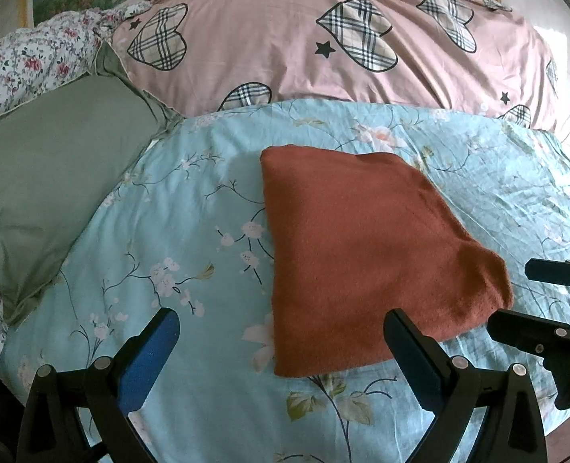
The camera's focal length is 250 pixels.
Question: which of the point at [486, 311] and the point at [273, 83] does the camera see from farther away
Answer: the point at [273, 83]

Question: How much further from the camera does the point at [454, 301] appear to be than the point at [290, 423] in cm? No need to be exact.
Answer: roughly 3 cm

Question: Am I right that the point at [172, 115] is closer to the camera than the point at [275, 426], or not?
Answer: no

